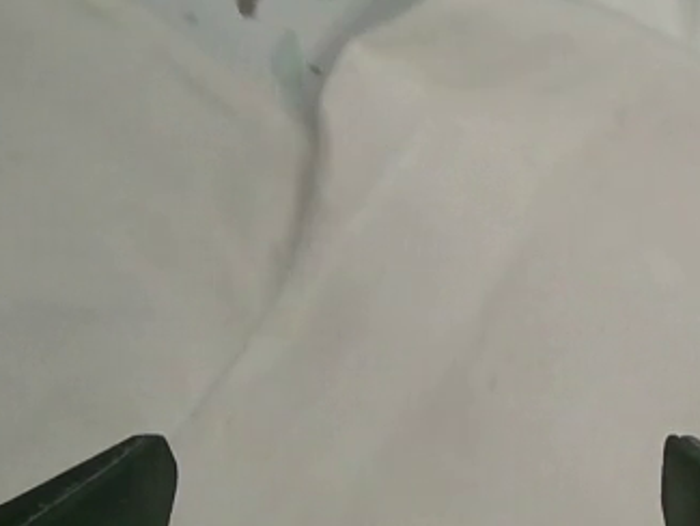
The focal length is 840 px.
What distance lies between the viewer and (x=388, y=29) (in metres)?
0.341

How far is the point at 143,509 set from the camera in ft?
0.447

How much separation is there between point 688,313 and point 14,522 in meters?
0.367

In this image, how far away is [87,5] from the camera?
29.4 cm

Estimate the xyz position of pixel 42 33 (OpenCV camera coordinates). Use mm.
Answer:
(-98, -73, 288)

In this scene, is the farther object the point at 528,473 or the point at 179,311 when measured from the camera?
the point at 528,473

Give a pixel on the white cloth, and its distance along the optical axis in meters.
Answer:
(511,220), 0.362 meters

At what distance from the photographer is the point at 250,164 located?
31.5 centimetres

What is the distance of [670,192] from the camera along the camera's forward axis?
404 mm

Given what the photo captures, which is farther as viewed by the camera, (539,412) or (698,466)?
(539,412)

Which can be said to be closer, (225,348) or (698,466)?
(698,466)

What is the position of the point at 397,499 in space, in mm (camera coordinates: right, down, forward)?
(19, 94, 332)

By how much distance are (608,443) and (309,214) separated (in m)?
0.179

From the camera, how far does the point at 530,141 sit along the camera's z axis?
368mm

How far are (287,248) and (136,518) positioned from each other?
0.626 feet

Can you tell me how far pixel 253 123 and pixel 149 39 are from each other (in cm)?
4.4

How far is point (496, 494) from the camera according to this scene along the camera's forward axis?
0.352 metres

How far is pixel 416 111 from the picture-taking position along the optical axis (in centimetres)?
34.5
